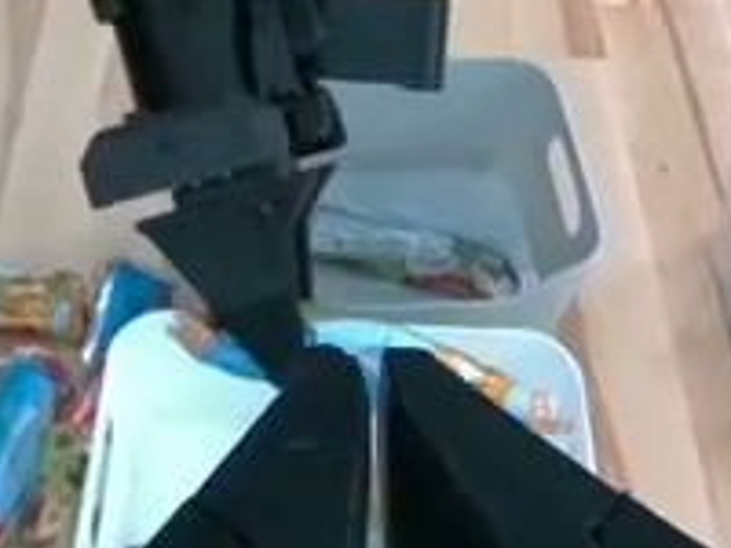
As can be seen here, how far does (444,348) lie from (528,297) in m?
0.049

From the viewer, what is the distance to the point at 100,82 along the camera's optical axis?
0.693 metres

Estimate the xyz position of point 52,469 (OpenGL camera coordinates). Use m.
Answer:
(-0.136, -0.084, -0.512)

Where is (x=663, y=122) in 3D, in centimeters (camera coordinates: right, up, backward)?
(17.4, 9.0, -71.1)

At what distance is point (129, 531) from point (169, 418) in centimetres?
5.3

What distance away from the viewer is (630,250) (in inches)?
25.51

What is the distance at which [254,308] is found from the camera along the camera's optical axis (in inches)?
15.62

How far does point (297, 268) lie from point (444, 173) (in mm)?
268

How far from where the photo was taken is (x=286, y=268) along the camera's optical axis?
1.277 feet

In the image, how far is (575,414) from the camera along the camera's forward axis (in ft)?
1.634

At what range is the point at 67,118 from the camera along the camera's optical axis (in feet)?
2.202

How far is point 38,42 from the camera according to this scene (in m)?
0.709

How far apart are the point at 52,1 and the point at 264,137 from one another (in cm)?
41.8

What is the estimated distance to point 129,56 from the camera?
1.279 feet

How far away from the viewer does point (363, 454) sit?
0.084m

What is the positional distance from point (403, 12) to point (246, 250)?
9.4 cm

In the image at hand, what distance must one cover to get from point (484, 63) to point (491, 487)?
0.540m

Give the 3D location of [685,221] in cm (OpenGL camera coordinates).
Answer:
(17.3, 3.0, -66.5)
